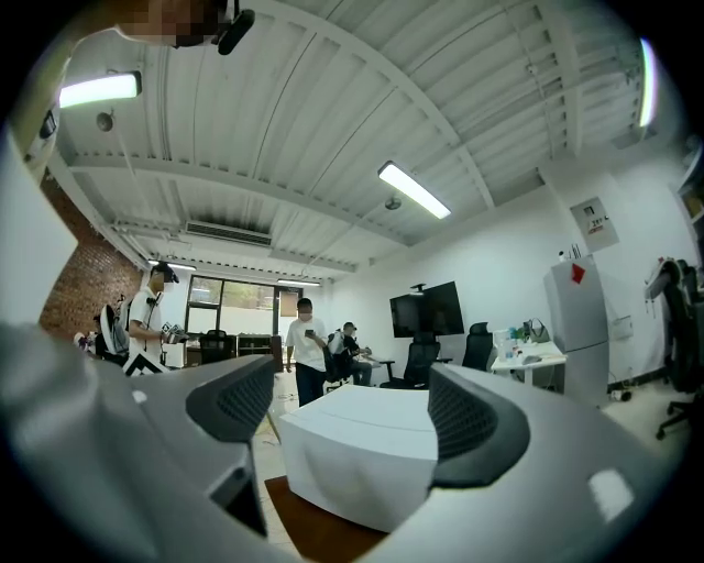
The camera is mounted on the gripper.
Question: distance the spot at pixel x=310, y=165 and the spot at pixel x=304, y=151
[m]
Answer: 0.21 m.

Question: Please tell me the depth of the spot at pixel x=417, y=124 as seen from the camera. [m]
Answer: 1.35 m.

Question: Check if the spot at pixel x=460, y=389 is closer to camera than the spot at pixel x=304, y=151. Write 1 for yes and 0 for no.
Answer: 1

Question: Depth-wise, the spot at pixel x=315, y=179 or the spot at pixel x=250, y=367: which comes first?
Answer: The spot at pixel x=250, y=367.

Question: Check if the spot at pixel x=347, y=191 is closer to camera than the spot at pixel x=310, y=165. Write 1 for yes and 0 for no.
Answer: 0

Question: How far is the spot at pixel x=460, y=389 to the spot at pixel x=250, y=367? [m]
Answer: 0.09 m.

